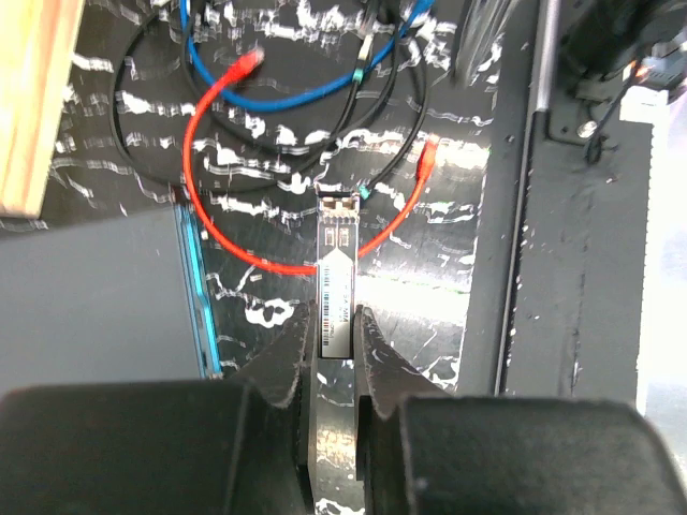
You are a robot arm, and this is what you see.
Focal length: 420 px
[request] For this image, determine the depth of the point at <437, 365>.
[reply] Approx. 38.3 centimetres
[request] The point at <611, 234> and the point at <651, 155>: distance?
[reply] Approx. 9.4 centimetres
[request] What's the distance from my viewpoint to the point at <651, 155>?
[reply] Approx. 41.0 centimetres
[request] Depth estimate for the point at <463, 447>, please.
[reply] Approx. 4.3 centimetres
[request] Give an estimate of the distance between the point at <463, 447> and the point at <437, 365>.
[reply] Approx. 35.6 centimetres
[request] At what distance from the camera does the point at <207, 97> appear?
[reply] Approx. 40.0 centimetres
[request] I'd like the distance from the camera to the point at <611, 234>.
[reply] Approx. 39.8 centimetres
